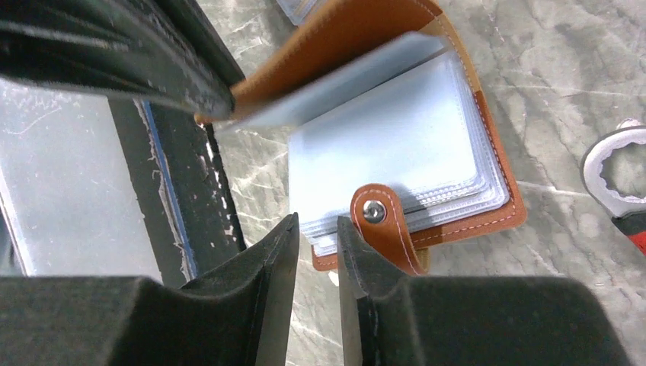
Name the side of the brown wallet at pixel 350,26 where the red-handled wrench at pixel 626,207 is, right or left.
right
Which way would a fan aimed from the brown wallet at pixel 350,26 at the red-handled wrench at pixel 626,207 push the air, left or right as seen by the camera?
right
